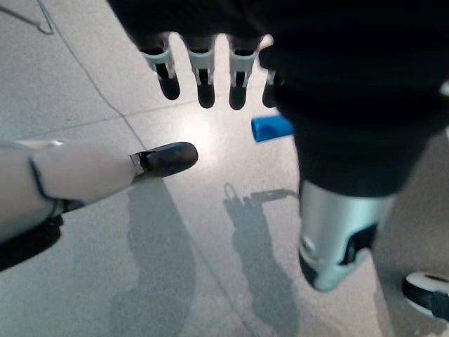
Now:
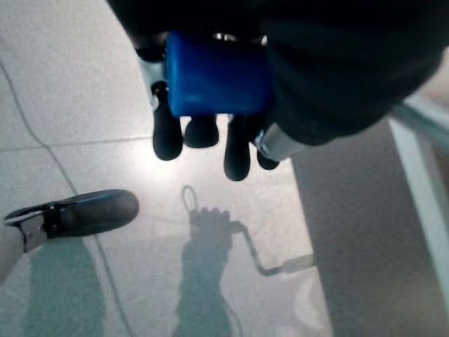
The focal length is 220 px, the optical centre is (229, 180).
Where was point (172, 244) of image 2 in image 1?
[226, 181]
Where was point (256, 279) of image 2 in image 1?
hidden
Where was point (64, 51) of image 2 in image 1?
[124, 38]
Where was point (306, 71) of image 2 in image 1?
on the gripper
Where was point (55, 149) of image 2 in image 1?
[132, 116]
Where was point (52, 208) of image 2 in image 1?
[140, 156]
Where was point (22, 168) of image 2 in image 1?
[112, 133]
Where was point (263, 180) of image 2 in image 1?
hidden
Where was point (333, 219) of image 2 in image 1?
hidden
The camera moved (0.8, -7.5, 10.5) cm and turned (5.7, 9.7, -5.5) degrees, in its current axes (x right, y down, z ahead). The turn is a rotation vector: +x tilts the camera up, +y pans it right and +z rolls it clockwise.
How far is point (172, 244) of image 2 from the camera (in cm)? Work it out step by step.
In image 1: (226, 181)
Lens distortion: small
Without the rotation = (226, 181) rotated by (-5.7, -9.7, 5.5) degrees = (187, 201)
Disparity in y = 201 - 244 = -43 px
Pixels from centre = 201 - 180 = 21 px
Depth = (focal length · move down - pixels from centre · move ahead) / disparity = (220 · (-7.5) - 21 · 10.5) / (-43) = (-1650 - 220.5) / (-43) = -1870.5 / (-43) = 43.5 cm
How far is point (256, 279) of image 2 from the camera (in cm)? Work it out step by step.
In image 1: hidden, so can't triangulate
Depth ≈ 43.8 cm
